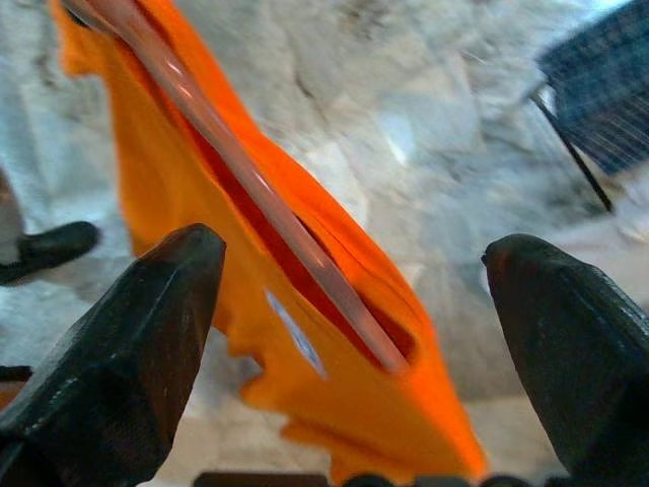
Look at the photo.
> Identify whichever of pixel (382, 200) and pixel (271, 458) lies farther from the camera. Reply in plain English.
Seen from the camera, of pixel (382, 200) and pixel (271, 458) the further one is pixel (382, 200).
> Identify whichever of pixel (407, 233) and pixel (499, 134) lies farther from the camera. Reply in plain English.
Seen from the camera, of pixel (407, 233) and pixel (499, 134) the further one is pixel (499, 134).
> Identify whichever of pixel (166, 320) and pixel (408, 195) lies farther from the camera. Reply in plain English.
Seen from the camera, of pixel (166, 320) and pixel (408, 195) the further one is pixel (408, 195).
